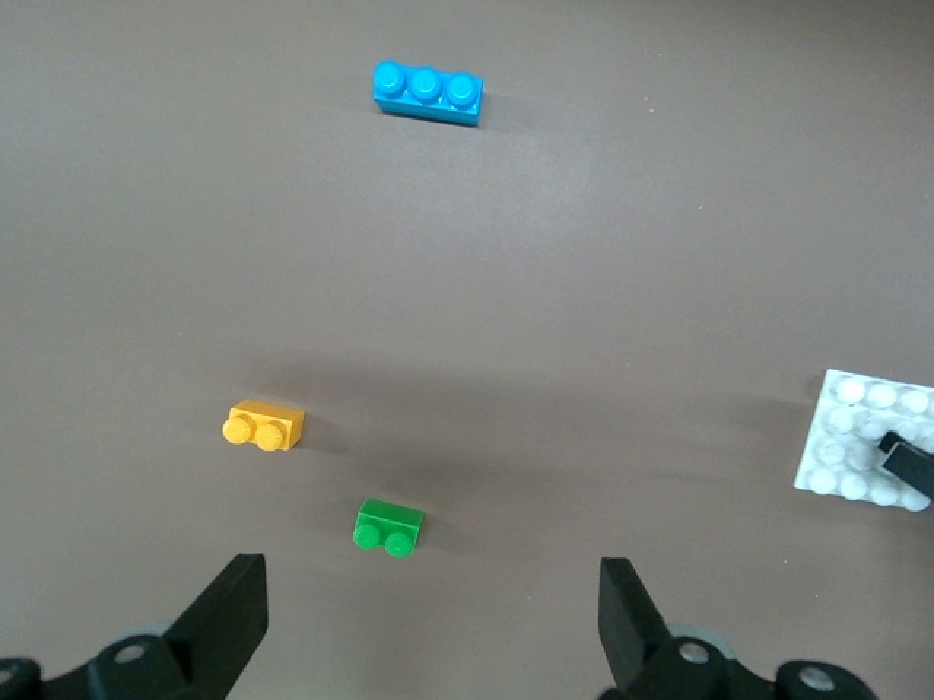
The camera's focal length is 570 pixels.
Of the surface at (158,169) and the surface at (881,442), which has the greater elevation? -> surface at (881,442)
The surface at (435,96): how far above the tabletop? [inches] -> 1.6
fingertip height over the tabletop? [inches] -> 16.3
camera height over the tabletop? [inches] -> 22.2
